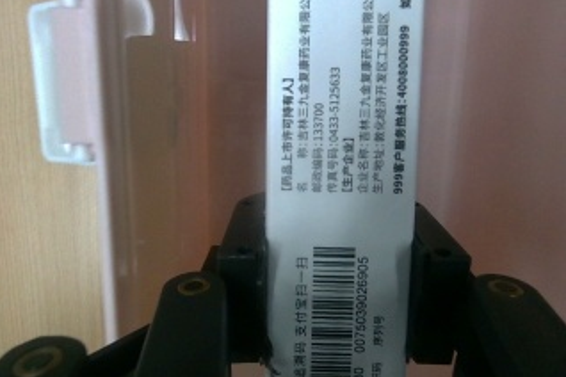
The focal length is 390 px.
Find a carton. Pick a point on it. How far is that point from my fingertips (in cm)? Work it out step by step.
Where the fingertips would meet: at (318, 230), depth: about 11.2 cm
Carton: at (342, 128), depth: about 8.0 cm
Ahead = object depth - fingertip depth = 8.0 - 11.2 = -3.2 cm
Right of the fingertips: about 0.3 cm
Down from the fingertips: about -2.3 cm
Total distance = sqrt(ahead^2 + right^2 + down^2) = sqrt((-3.2)^2 + 0.3^2 + (-2.3)^2) = 4.0 cm
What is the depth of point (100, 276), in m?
0.233
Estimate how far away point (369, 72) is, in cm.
7.8
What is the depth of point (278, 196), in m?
0.082
